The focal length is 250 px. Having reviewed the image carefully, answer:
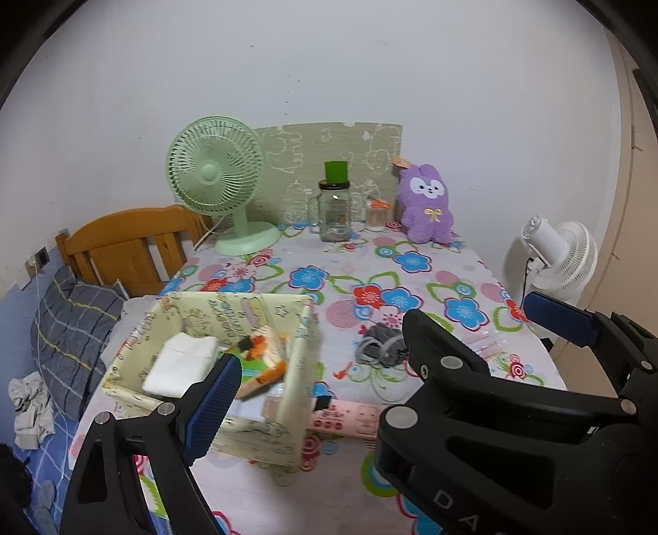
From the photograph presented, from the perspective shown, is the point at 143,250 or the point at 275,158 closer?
the point at 275,158

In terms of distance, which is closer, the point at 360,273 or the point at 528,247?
the point at 360,273

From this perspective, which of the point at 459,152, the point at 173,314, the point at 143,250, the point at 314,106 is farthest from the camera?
the point at 143,250

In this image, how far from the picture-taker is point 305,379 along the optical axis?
0.711 ft

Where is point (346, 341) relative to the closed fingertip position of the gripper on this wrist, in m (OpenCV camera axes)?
(0.021, 0.039, 0.212)

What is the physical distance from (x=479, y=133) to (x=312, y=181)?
1.689 ft

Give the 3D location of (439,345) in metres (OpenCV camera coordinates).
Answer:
(0.040, 0.021, 0.085)

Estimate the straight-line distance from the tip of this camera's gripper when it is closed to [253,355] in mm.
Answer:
132

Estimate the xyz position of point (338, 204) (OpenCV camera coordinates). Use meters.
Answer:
(0.015, -0.185, 0.544)

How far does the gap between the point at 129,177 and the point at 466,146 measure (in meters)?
1.075

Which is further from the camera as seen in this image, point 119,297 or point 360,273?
point 119,297

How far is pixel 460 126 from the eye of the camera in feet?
1.750

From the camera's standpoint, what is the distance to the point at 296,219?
714mm

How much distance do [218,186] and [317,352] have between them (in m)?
0.371

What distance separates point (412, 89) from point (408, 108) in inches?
2.43

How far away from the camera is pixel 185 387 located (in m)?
0.203

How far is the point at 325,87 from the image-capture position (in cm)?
49.7

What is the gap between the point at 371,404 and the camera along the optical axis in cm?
25.2

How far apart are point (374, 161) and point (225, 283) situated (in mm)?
486

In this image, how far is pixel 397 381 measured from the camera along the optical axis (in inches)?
11.18

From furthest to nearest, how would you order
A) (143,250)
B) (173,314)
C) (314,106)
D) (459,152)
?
(143,250)
(459,152)
(314,106)
(173,314)

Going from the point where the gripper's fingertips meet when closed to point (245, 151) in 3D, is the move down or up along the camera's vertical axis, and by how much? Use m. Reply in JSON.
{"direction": "up", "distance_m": 0.293}

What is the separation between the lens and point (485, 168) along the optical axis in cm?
59.6

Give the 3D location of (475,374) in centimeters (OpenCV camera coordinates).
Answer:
(4.1, 2.5, 6.1)

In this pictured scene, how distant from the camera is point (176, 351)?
23.3 cm

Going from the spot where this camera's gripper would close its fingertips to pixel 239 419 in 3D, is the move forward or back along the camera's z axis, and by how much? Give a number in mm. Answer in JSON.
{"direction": "forward", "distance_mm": 21}

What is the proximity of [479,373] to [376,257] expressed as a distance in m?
0.480
